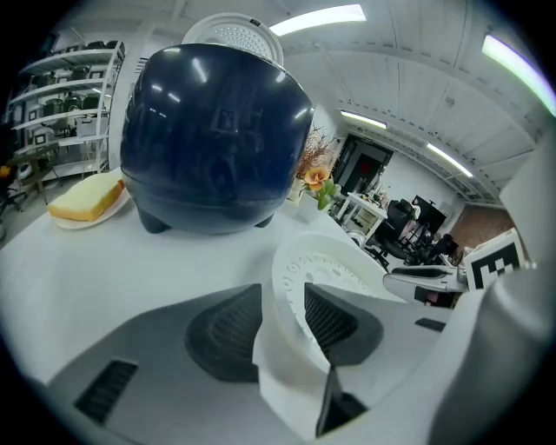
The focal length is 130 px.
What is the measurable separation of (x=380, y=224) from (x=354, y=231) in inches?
21.35

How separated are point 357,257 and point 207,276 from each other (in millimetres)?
236

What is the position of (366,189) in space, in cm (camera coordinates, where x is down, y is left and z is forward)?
(-54.7, -150.7, 204.5)

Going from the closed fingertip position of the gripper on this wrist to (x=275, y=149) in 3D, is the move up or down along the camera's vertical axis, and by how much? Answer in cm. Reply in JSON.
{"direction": "up", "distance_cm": 12.6}

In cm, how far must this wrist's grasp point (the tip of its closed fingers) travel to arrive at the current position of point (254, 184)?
10.2

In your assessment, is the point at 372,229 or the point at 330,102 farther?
the point at 330,102

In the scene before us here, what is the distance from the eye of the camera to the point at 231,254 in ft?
0.55

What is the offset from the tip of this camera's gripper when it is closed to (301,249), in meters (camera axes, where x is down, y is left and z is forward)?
(-0.008, -0.025, 0.091)

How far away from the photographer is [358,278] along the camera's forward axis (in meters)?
0.21

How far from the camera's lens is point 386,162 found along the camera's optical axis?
3.53 meters

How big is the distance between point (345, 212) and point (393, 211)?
1.19m

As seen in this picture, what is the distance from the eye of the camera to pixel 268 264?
0.18 m

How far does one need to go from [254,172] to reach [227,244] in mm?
110

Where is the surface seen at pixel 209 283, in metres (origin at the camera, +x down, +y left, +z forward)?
(0.068, 0.076, 0.123)

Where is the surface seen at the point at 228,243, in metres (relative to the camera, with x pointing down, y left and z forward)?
(0.033, 0.075, 0.181)

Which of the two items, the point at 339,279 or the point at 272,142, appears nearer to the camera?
the point at 272,142

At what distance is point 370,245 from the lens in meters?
2.21

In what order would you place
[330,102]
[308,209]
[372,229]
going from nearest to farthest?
[308,209] → [372,229] → [330,102]

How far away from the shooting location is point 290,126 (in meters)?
0.12

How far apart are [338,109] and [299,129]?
4365 mm

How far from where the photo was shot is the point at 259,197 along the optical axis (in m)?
0.15

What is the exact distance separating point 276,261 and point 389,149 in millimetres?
5448

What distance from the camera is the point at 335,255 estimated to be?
22.3 centimetres

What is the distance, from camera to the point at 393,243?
1.63 meters

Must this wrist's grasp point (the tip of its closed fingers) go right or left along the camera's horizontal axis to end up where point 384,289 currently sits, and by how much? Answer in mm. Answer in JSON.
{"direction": "right", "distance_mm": 161}

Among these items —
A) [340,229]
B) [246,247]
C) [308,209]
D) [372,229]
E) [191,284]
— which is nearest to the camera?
[191,284]
